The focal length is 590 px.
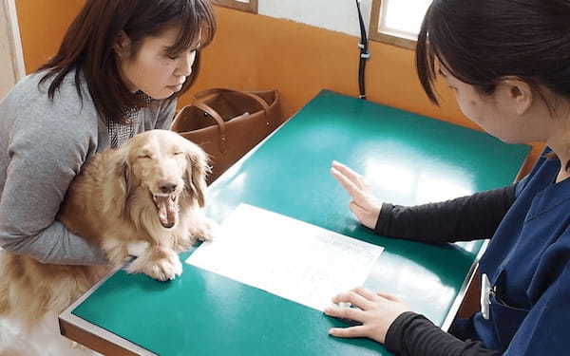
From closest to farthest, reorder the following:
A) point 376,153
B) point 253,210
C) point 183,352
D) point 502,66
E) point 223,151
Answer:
point 502,66, point 183,352, point 253,210, point 376,153, point 223,151

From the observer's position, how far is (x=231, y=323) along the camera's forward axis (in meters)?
1.15

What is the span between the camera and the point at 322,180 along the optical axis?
5.43ft

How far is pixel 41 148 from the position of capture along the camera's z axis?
1.22m

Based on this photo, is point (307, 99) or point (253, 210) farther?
point (307, 99)

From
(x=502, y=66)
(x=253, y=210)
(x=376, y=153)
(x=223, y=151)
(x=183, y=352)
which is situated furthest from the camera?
(x=223, y=151)

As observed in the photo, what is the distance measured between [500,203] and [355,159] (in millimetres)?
526

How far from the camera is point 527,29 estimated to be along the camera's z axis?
83 cm

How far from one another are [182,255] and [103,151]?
31cm

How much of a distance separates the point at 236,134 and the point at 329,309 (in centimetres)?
109

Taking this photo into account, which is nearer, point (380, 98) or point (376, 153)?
point (376, 153)

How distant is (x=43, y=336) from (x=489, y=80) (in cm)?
121

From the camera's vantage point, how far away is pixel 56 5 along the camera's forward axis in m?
2.76

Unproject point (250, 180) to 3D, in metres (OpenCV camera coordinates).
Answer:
(-0.10, 0.01, 1.63)

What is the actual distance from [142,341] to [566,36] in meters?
0.88

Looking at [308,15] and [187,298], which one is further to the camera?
[308,15]

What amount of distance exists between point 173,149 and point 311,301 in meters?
0.44

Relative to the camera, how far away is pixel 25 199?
1257 mm

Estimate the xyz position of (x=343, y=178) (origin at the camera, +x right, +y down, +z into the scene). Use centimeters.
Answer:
(15, 0, 152)

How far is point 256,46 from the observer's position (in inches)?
92.0

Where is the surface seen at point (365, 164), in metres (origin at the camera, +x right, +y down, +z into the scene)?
(0.24, -0.04, 1.74)

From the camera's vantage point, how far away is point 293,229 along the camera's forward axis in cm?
144

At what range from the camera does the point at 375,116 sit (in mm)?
2049
